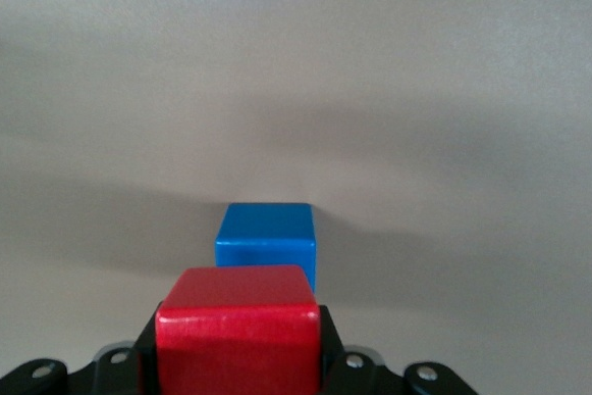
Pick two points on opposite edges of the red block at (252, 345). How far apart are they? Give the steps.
True size ~ 5.1 cm
Edges: (155, 345), (320, 345)
Apparent size = 320 - 155 = 165 px
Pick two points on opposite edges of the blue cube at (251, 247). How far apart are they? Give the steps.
True size ~ 4.9 cm
Edges: (214, 247), (316, 247)
Apparent size = 316 - 214 = 102 px
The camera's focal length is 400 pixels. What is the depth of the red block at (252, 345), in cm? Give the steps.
Depth = focal length * true size / apparent size = 400 * 5.1 / 165 = 12.4 cm
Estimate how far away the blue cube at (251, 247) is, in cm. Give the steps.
Depth = focal length * true size / apparent size = 400 * 4.9 / 102 = 19.2 cm
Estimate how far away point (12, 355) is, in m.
0.277
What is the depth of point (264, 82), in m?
0.211
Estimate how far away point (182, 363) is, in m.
0.120
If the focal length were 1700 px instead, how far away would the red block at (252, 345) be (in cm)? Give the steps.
Depth = focal length * true size / apparent size = 1700 * 5.1 / 165 = 52.5 cm
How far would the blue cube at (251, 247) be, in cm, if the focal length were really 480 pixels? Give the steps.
Depth = focal length * true size / apparent size = 480 * 4.9 / 102 = 23.1 cm
